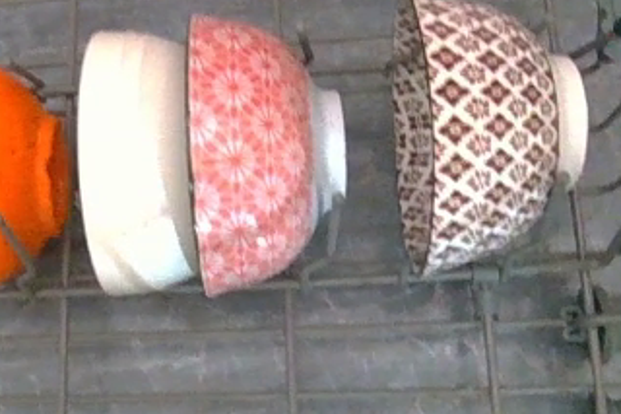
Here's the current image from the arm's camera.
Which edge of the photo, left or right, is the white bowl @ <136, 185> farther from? right
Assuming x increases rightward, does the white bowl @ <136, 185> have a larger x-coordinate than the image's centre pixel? no
